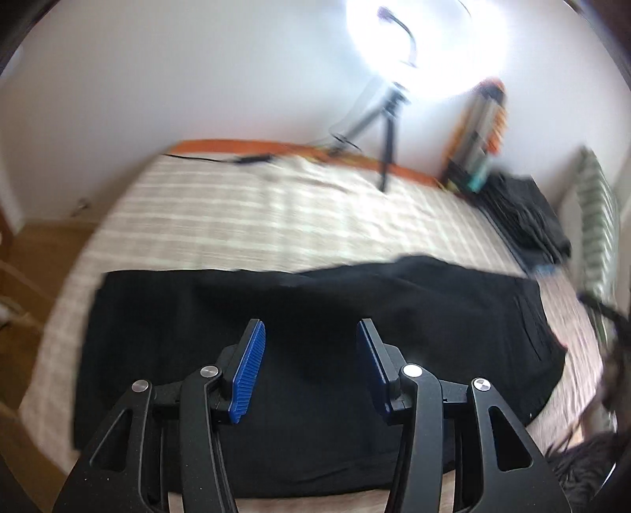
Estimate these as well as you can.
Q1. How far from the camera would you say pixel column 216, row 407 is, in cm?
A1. ~6.2 centimetres

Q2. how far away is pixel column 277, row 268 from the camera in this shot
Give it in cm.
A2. ~26.4 centimetres

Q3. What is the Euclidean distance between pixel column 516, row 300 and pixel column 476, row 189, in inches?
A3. ~11.0 inches

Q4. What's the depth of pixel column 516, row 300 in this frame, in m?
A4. ~0.296 metres

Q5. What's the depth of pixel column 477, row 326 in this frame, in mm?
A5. ~250 millimetres

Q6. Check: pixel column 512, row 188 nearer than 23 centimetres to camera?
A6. No

